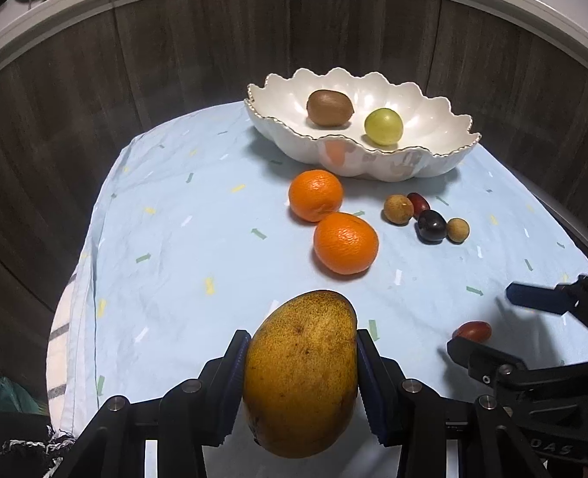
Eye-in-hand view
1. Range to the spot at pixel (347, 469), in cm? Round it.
Around 10 cm
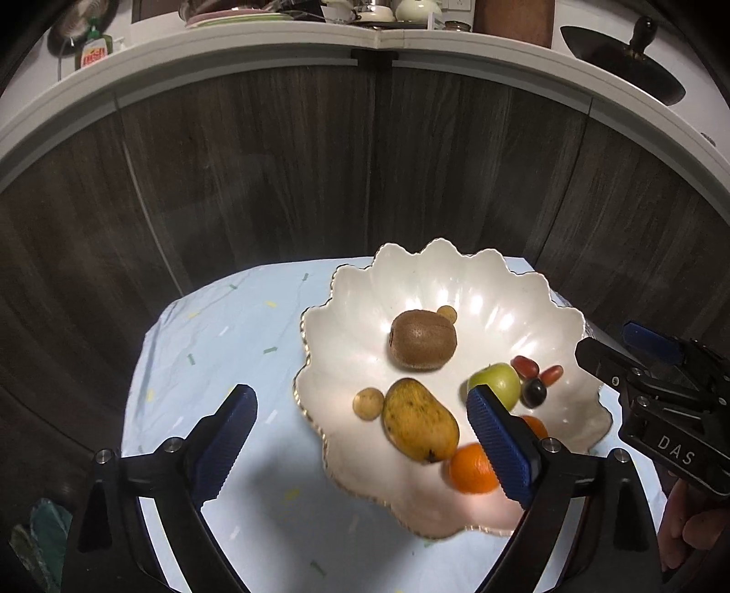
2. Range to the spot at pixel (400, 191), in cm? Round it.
Around 53 cm
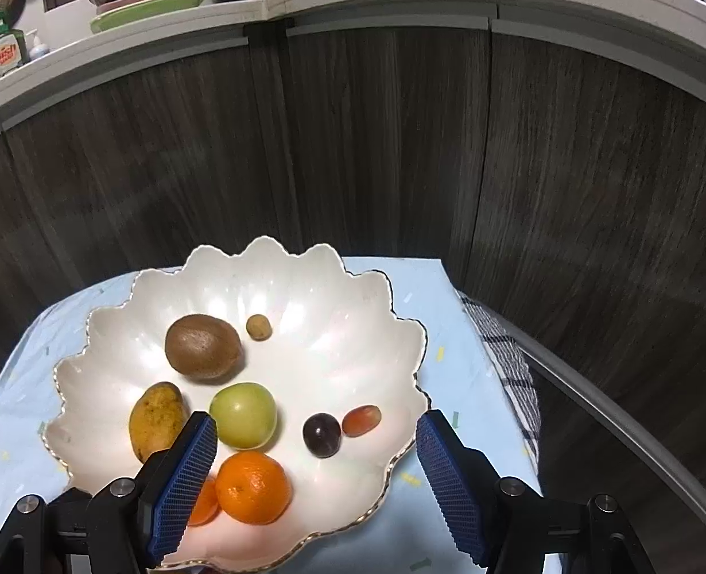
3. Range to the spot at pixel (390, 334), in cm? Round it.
Around 25 cm
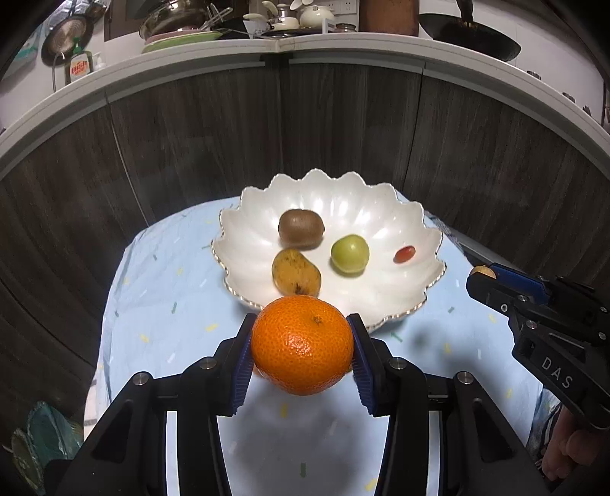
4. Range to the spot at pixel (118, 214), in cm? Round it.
Around 37 cm
